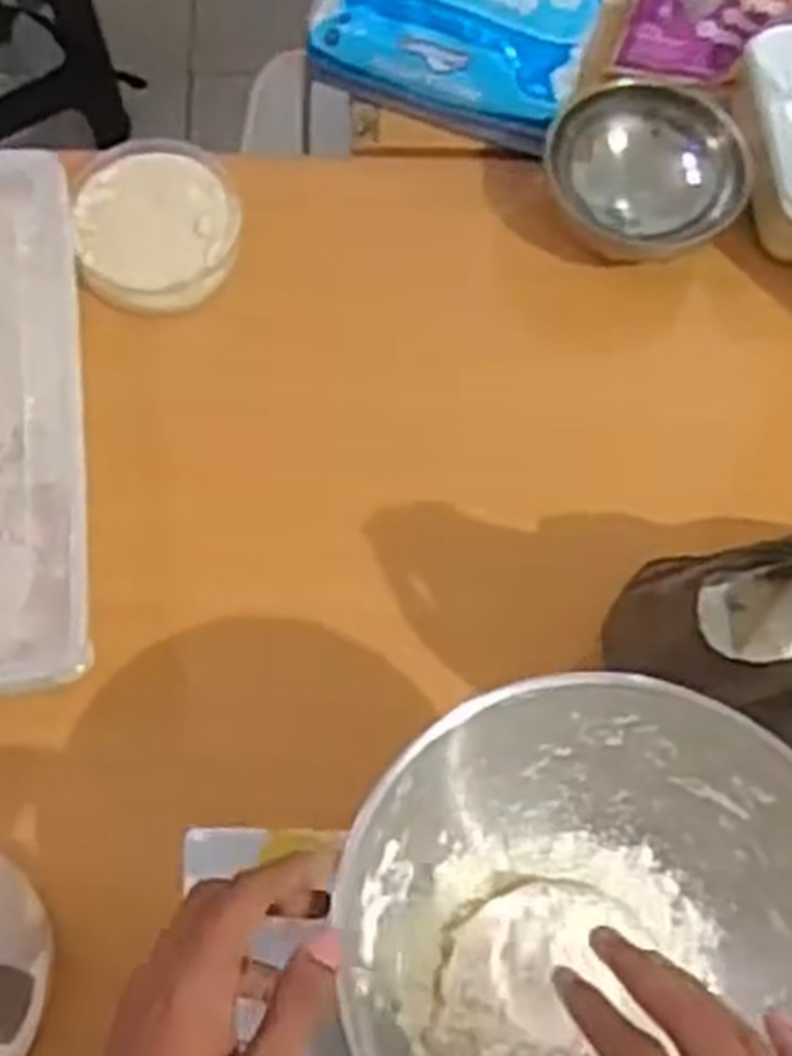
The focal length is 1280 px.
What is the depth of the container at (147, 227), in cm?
84.9
